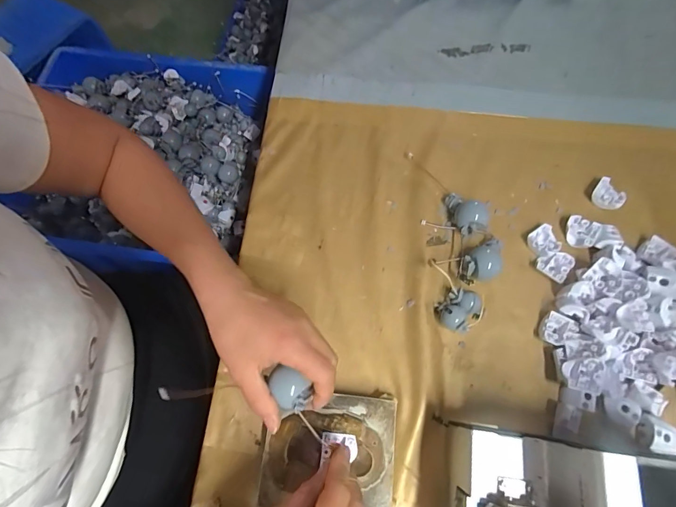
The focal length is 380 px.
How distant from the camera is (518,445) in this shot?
28.8 centimetres

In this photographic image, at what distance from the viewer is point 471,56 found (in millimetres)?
541

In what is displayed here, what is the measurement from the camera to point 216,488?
0.350m

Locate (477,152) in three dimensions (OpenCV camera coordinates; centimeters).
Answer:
(17.7, -12.8, 48.2)

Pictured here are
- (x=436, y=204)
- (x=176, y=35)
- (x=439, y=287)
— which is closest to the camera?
(x=439, y=287)

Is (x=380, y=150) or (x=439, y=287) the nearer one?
(x=439, y=287)

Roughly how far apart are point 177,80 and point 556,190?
0.748 m

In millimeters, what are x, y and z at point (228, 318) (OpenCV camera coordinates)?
(-84, 50, 289)

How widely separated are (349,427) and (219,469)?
0.136 metres

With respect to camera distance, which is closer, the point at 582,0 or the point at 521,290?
the point at 521,290

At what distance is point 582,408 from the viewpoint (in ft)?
1.186

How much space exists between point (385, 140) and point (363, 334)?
24.7cm

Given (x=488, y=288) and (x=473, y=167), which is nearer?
(x=488, y=288)

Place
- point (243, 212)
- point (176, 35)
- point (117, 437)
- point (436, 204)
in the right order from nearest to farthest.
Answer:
point (117, 437) → point (436, 204) → point (243, 212) → point (176, 35)

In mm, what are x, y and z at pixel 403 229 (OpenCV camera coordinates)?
(76, -28, 439)

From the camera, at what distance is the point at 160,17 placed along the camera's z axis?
2049 mm

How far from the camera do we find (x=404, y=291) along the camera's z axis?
1.349 ft

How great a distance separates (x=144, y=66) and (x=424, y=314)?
0.800 m

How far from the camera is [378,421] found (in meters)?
0.344

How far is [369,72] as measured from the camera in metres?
0.529

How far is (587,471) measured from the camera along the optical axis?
0.233 metres

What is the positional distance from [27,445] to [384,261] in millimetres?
327
